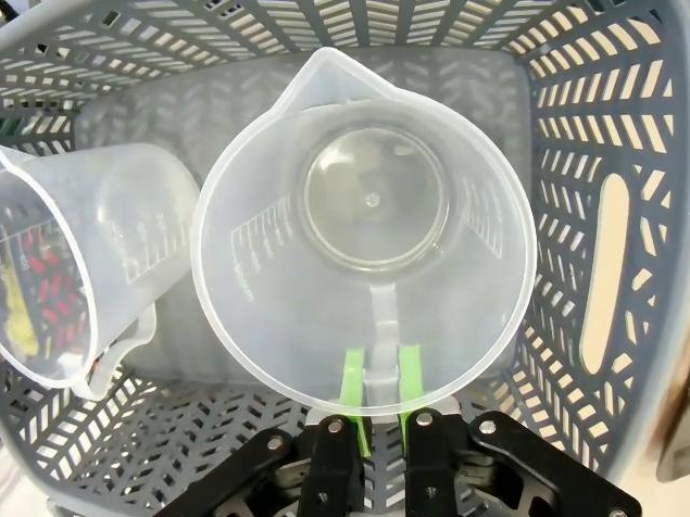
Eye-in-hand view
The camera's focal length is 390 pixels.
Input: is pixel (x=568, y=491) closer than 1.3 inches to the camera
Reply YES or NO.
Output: NO
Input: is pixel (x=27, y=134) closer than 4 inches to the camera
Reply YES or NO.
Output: NO
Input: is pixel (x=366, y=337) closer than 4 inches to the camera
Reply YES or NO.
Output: NO
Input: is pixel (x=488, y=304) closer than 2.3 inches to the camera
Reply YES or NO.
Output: NO
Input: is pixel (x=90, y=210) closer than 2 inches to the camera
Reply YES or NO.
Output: NO
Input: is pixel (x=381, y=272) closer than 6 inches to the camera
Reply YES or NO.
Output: NO
